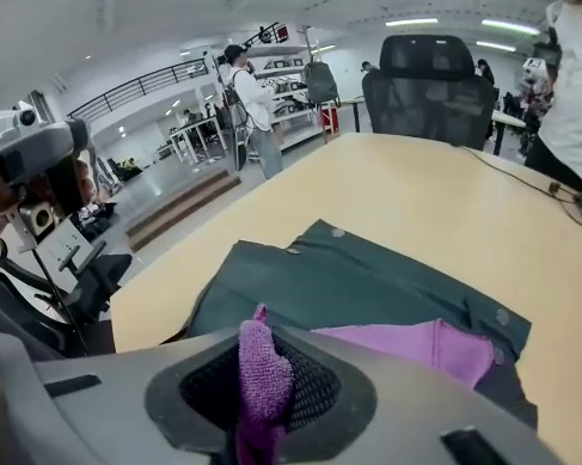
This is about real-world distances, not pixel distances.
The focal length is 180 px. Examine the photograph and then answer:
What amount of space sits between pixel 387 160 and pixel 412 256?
1.142 ft

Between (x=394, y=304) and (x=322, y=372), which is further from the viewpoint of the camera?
(x=394, y=304)

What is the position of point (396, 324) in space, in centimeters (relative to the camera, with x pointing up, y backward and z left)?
(-8.6, -15.1, -10.2)

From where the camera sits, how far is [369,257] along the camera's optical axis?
224 millimetres

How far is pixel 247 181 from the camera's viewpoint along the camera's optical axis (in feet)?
8.565

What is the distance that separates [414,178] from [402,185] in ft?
0.166

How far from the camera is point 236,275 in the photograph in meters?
0.207

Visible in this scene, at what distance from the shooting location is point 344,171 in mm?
452

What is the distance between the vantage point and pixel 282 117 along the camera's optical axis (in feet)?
9.608

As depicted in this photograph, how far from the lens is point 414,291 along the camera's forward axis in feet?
0.577

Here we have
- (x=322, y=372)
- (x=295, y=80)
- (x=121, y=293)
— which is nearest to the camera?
(x=322, y=372)

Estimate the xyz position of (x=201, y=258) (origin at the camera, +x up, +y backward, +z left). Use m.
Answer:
(-0.047, -0.301, 0.162)

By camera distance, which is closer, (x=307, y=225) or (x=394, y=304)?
(x=394, y=304)

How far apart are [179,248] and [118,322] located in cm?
18.9

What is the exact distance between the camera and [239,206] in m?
0.419

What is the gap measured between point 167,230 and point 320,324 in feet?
8.251

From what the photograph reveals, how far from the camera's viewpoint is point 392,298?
0.571 ft

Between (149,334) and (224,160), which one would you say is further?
(224,160)

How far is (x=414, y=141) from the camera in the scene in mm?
554

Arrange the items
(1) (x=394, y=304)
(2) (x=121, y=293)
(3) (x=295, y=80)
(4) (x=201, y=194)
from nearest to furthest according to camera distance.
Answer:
(1) (x=394, y=304) → (2) (x=121, y=293) → (4) (x=201, y=194) → (3) (x=295, y=80)

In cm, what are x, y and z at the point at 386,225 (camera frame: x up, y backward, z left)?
(1.2, -27.7, -15.3)

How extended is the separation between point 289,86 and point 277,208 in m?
3.562

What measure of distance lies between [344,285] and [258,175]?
275.0 cm
